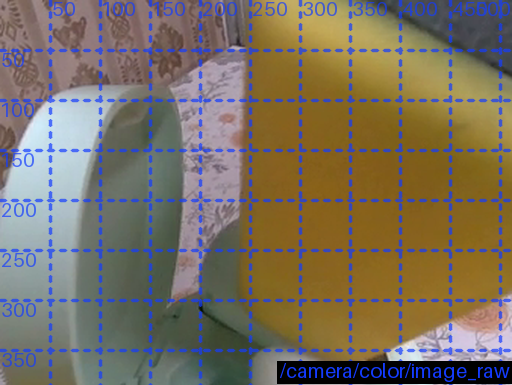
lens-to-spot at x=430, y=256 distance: 5cm
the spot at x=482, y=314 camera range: 39cm
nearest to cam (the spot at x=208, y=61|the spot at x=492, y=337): the spot at x=492, y=337
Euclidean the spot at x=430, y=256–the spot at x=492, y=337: 36cm
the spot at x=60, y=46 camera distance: 65cm
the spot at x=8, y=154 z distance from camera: 63cm
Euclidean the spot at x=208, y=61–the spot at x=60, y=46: 21cm
